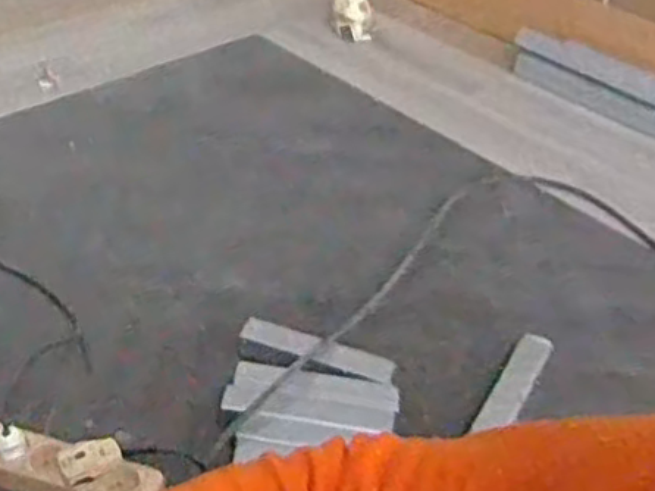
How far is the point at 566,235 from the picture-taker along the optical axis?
1.435m

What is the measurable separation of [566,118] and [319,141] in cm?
47.4

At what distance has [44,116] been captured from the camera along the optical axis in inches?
59.44

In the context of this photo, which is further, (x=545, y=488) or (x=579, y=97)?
(x=579, y=97)

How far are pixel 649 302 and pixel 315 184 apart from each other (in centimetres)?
55.6

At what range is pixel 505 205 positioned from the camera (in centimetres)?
147.8

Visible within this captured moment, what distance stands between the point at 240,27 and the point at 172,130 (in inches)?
23.47

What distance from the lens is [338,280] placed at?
4.380 ft

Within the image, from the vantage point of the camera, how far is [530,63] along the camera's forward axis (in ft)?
5.945

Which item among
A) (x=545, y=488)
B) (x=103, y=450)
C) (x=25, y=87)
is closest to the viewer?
(x=545, y=488)

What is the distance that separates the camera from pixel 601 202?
1508 millimetres

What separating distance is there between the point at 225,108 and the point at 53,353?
0.705 meters

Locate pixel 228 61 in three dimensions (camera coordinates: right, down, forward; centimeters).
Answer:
(-20.2, -37.2, 176.9)

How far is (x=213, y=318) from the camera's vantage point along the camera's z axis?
1.217 meters

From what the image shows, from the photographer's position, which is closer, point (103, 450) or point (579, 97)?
point (103, 450)

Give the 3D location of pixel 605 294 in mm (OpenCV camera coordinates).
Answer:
(401, 72, 1322)

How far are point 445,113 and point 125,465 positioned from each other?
1.102 metres

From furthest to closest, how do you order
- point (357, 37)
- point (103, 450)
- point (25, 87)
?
point (357, 37), point (25, 87), point (103, 450)

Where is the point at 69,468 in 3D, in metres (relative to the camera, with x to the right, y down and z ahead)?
(-0.272, 0.234, 0.909)

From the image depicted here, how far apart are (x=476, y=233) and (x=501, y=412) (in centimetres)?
42.1

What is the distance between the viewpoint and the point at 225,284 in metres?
1.290

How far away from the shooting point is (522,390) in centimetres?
108.4

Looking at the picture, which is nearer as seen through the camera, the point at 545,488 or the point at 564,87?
the point at 545,488
